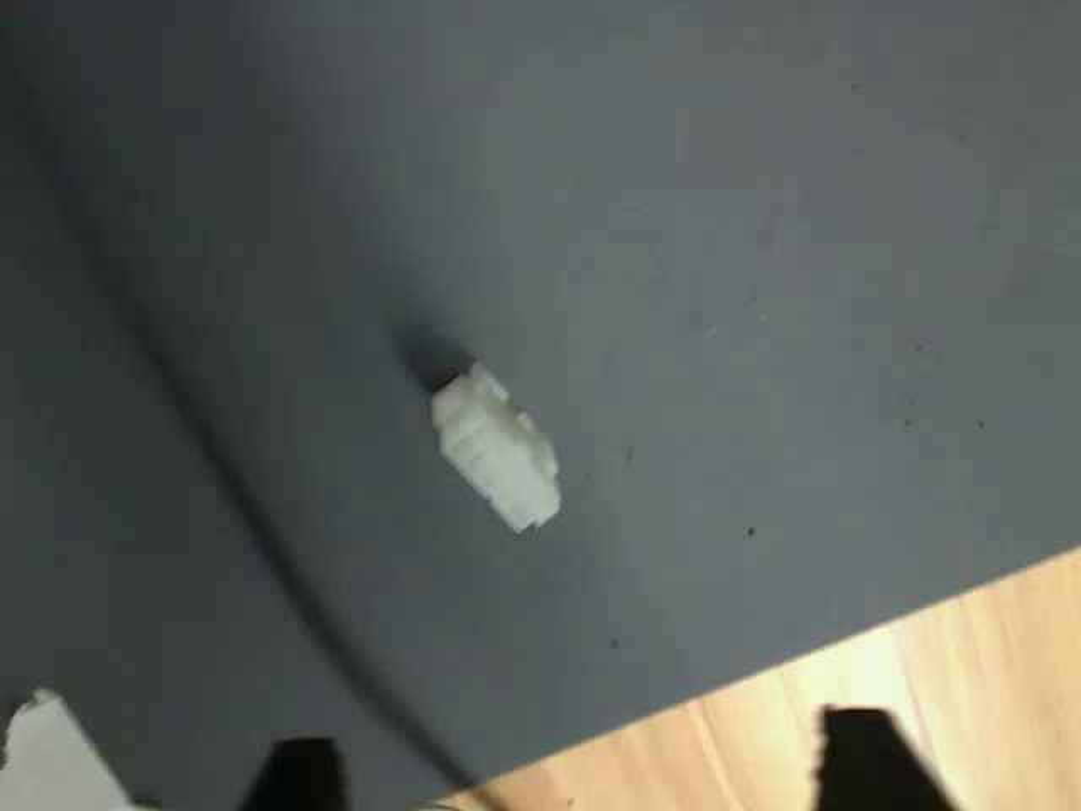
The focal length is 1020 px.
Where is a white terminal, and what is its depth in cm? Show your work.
Position in the image: (490, 440)
Edges: (445, 387), (554, 514)
Apparent span = sqrt((554 - 445)^2 + (514 - 387)^2) = 167 px
Real span ≈ 3.1 cm
Distance from the camera = focal length * real span / apparent span = 1020 * 3.1 / 167 = 18.9 cm
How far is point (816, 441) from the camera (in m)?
0.219
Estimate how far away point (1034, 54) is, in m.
0.194
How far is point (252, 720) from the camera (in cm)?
22.5
